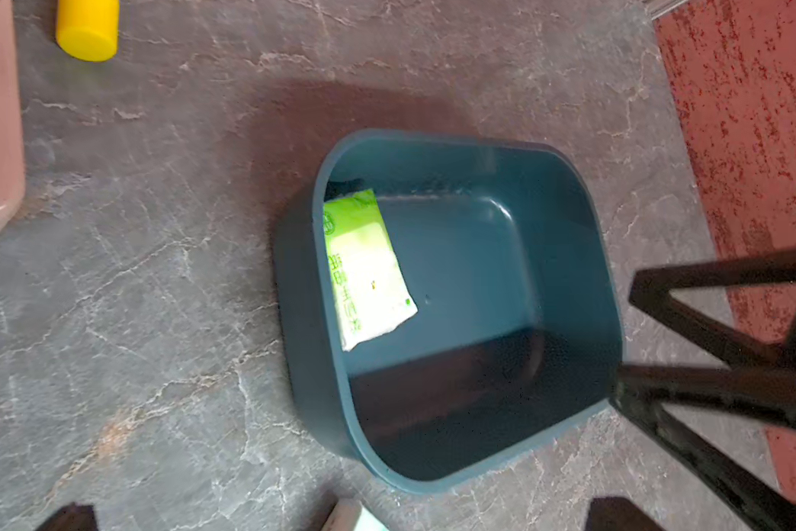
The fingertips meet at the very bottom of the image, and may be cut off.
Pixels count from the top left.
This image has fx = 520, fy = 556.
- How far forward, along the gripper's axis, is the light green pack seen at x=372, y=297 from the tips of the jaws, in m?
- 0.169 m
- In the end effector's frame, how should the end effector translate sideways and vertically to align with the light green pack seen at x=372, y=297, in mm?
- Right 16 mm, down 64 mm
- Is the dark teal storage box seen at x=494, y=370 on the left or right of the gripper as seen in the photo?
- Right
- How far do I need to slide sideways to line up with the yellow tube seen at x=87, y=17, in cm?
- Left 11.5 cm
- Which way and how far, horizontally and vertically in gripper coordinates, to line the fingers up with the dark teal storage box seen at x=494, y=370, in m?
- Right 0.107 m, down 0.155 m
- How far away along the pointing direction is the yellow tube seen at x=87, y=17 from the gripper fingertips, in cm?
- 18.5 cm
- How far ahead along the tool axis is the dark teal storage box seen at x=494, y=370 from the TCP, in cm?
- 22.2 cm
